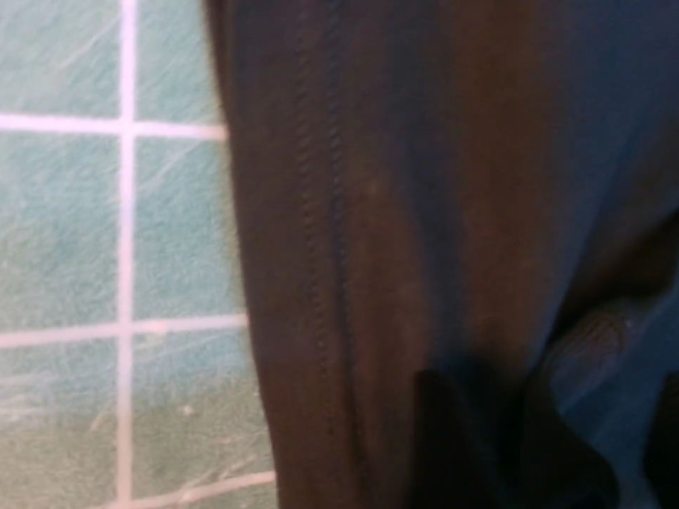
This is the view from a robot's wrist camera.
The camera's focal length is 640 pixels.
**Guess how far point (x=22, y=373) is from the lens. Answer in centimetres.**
12

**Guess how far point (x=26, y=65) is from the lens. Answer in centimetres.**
11

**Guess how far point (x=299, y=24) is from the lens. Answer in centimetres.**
12

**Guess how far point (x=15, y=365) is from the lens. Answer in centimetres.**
12

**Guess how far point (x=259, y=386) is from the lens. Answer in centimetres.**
14

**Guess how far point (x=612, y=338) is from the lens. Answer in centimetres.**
16

